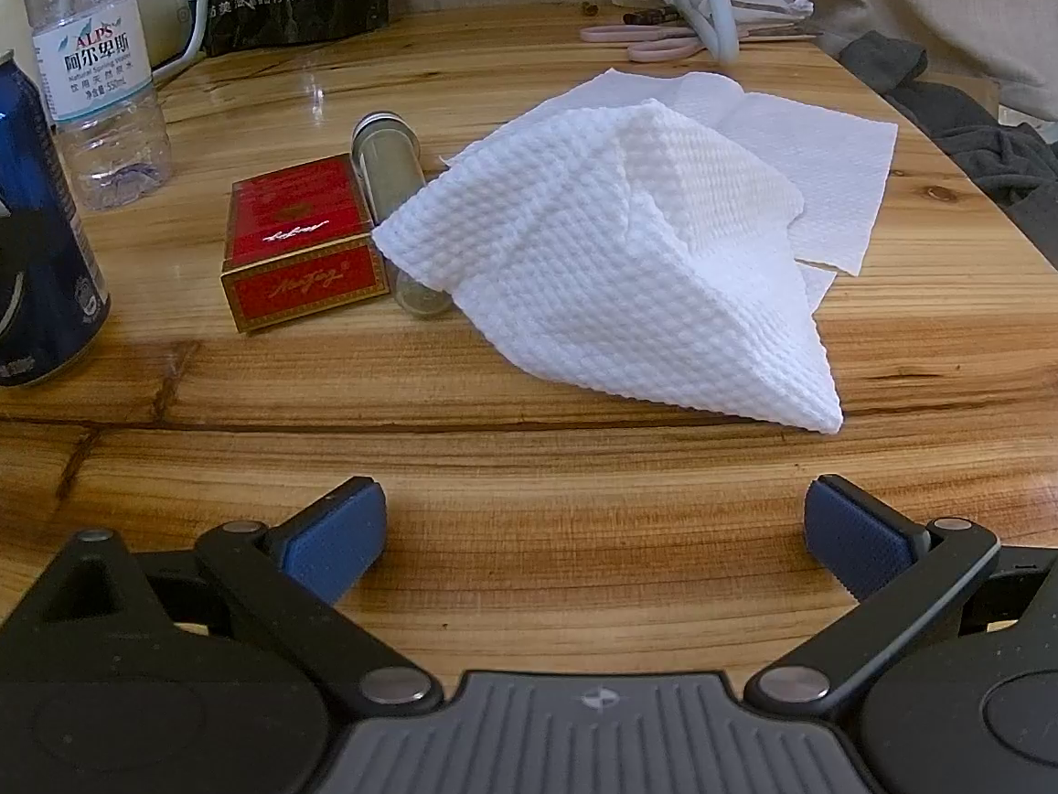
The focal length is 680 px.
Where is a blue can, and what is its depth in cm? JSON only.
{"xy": [19, 326], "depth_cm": 16.1}
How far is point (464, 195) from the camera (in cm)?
15.9
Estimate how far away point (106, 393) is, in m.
0.179
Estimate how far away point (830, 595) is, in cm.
13.2
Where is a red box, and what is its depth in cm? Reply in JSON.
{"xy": [298, 240], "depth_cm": 20.5}
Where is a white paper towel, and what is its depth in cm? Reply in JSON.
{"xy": [618, 248], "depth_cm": 14.9}
